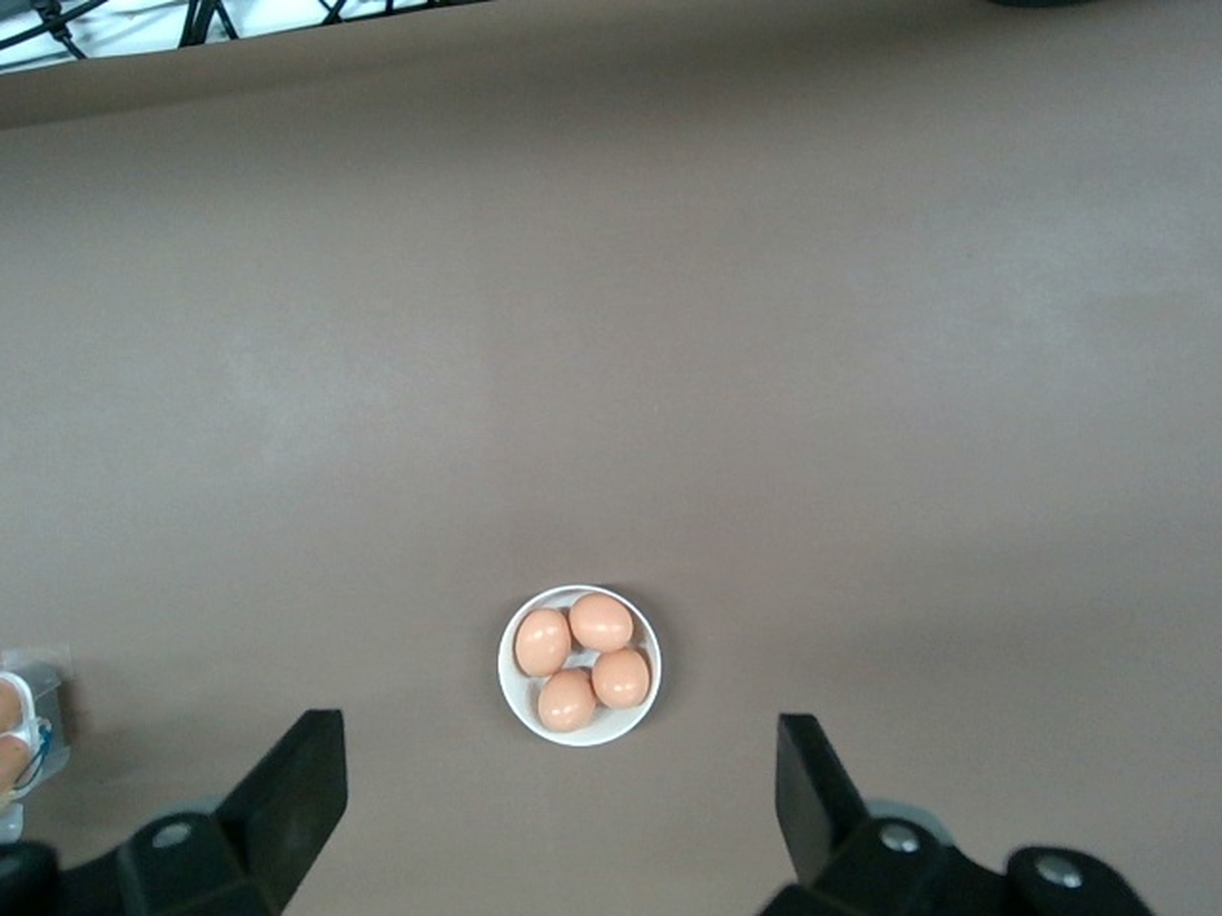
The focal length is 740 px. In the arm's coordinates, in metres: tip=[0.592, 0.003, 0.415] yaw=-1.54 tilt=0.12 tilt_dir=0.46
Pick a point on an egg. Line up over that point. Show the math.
Egg: pixel (566, 701)
Where the gripper would land: (625, 534)
Offset right in the image ≈ -0.042 m
Offset up in the image ≈ -0.116 m
Image right, in the arm's axes = (cos(yaw), sin(yaw)) = (cos(-1.54), sin(-1.54)) = (0.031, -1.000)
Image up, in the arm's axes = (-sin(yaw), cos(yaw)) = (1.000, 0.031)
Move = offset right × image right + offset up × image up = -0.042 × (0.031, -1.000) + (-0.116) × (1.000, 0.031) = (-0.117, 0.038) m
Goal = tip + move = (0.592, 0.003) + (-0.117, 0.038) = (0.475, 0.041) m
Length of the move = √((-0.117)² + 0.038²) = 0.123 m
Lined up already (within 0.02 m)? 0.123 ≥ 0.02, so no
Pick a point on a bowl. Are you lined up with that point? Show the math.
Bowl: pixel (613, 724)
Where the gripper would land: (625, 534)
Offset right in the image ≈ -0.008 m
Offset up in the image ≈ -0.136 m
Image right, in the arm's axes = (cos(yaw), sin(yaw)) = (cos(-1.54), sin(-1.54)) = (0.031, -1.000)
Image up, in the arm's axes = (-sin(yaw), cos(yaw)) = (1.000, 0.031)
Move = offset right × image right + offset up × image up = -0.008 × (0.031, -1.000) + (-0.136) × (1.000, 0.031) = (-0.136, 0.004) m
Goal = tip + move = (0.592, 0.003) + (-0.136, 0.004) = (0.456, 0.007) m
Length of the move = √((-0.136)² + 0.004²) = 0.136 m
Lined up (within 0.02 m)? 0.136 ≥ 0.02, so no
